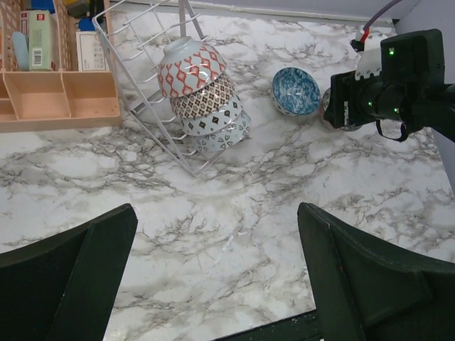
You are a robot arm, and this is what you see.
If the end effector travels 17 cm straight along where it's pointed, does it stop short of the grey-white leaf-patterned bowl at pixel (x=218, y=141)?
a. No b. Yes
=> b
